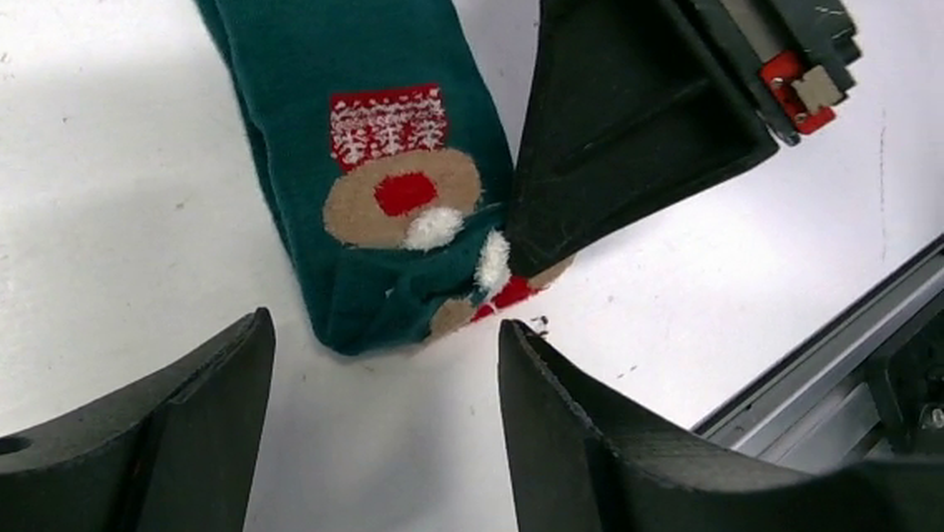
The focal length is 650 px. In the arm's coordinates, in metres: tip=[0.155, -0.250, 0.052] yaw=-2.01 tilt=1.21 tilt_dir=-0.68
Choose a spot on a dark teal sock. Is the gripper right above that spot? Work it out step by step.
Dark teal sock: at (381, 150)
Where the gripper would land: (316, 346)
Gap right in the image ≈ 0.014 m
Gap up in the image ≈ 0.059 m
Image right, in the arm's axes = (cos(yaw), sin(yaw)) = (cos(-2.01), sin(-2.01)) = (-0.425, -0.905)
Image up, in the arm's axes = (-sin(yaw), cos(yaw)) = (0.905, -0.425)
Move = gap right × image right + gap up × image up = 0.014 × (-0.425, -0.905) + 0.059 × (0.905, -0.425) = (0.047, -0.038) m
Target = tip + move = (0.155, -0.250) + (0.047, -0.038) = (0.202, -0.288) m
Distance to move = √(0.047² + (-0.038)²) = 0.060 m
Lined up (within 0.02 m)? 0.060 ≥ 0.02, so no
